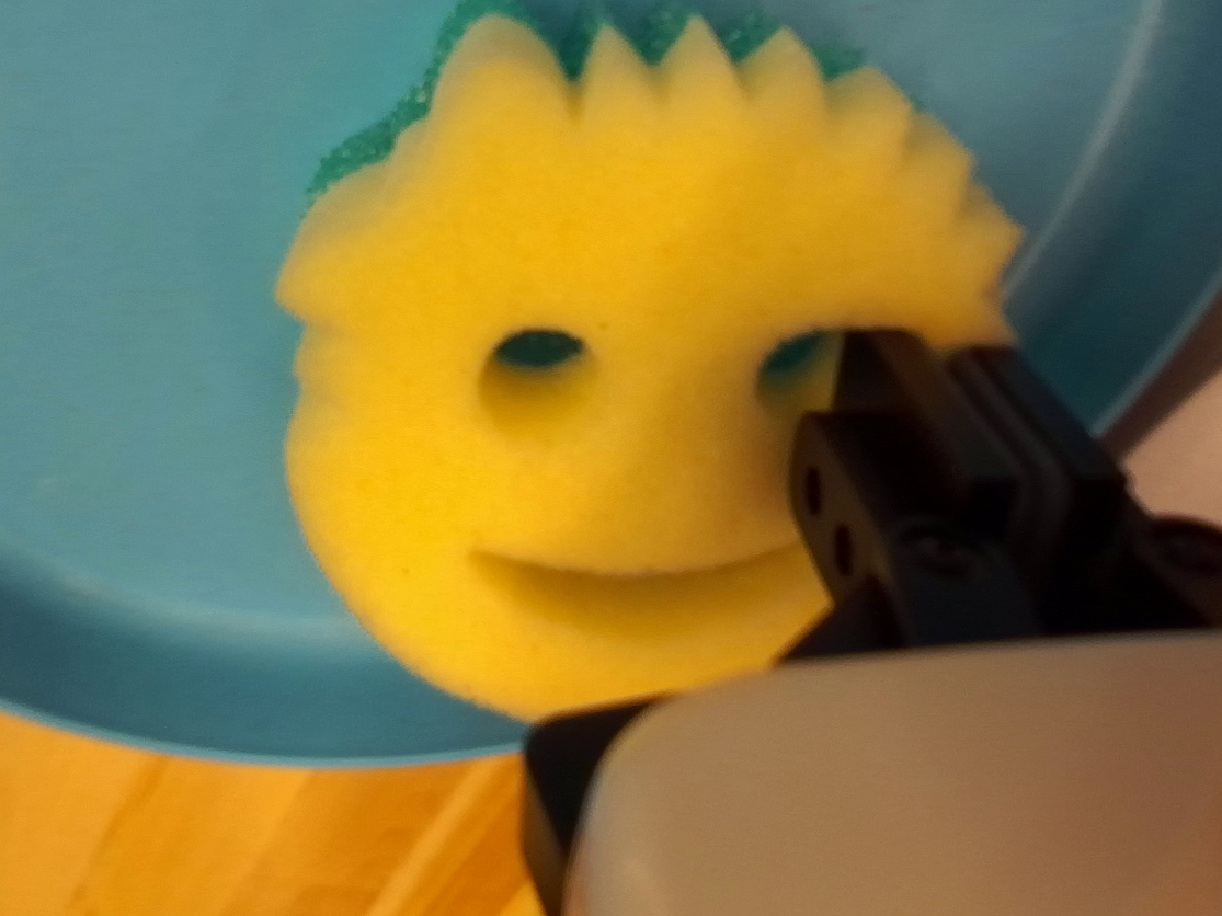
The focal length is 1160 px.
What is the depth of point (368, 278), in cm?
13.8
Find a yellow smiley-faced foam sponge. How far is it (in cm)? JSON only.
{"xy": [614, 216], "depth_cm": 13.6}
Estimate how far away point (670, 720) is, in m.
0.077
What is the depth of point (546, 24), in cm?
16.4
